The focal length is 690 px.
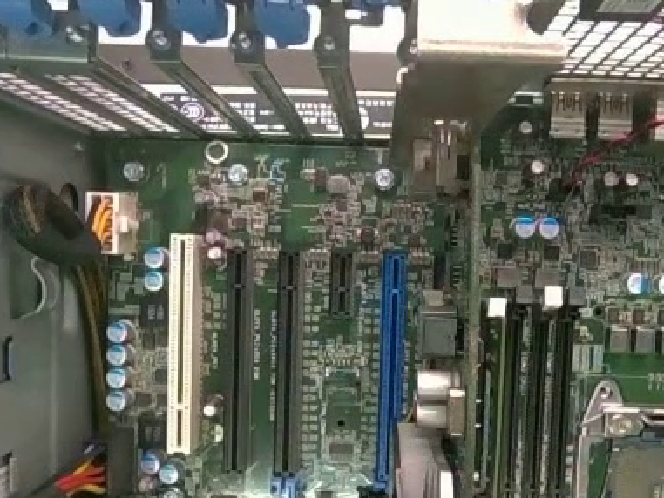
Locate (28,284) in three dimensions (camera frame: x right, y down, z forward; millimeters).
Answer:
(-102, 13, 241)

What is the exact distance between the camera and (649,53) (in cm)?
20.4

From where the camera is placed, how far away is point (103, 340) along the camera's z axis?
0.284 meters

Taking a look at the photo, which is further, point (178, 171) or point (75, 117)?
point (178, 171)

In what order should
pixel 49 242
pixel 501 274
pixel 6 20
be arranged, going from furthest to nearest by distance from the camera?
pixel 501 274 > pixel 49 242 > pixel 6 20

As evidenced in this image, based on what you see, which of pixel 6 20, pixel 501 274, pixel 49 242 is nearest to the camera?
pixel 6 20

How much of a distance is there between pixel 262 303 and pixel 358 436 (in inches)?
2.60

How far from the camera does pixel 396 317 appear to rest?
27.1 cm

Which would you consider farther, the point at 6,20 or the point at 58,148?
the point at 58,148

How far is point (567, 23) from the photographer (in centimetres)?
18.6

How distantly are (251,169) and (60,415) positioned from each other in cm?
11.8

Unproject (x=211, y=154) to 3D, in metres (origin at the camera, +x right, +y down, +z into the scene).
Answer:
(-0.047, -0.037, 0.282)

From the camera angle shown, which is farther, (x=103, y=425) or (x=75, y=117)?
(x=103, y=425)

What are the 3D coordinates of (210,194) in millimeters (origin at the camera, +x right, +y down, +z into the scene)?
(-48, -21, 280)

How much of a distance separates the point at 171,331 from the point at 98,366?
0.038 m

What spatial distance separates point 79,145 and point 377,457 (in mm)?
168

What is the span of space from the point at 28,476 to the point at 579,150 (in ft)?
0.774

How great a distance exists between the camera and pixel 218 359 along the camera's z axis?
0.916 ft

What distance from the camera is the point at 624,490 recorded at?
0.263m

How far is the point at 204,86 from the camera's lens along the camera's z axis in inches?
7.91

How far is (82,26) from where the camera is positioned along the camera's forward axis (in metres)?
0.174

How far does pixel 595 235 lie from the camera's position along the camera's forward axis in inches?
10.55

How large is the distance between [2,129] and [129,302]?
85mm
